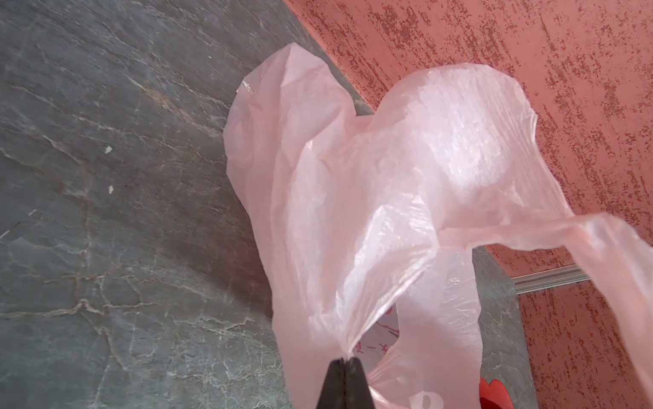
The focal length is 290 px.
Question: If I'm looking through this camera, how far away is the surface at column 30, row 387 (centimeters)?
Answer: ~15.6 centimeters

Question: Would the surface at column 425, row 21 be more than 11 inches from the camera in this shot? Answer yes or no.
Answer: yes

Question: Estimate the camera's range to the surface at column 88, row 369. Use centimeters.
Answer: ~17.1 centimeters

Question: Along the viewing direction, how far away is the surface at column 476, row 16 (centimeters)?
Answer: ~42.7 centimeters

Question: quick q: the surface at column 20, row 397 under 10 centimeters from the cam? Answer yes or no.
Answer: no

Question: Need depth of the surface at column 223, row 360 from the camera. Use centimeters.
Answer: ~22.0 centimeters

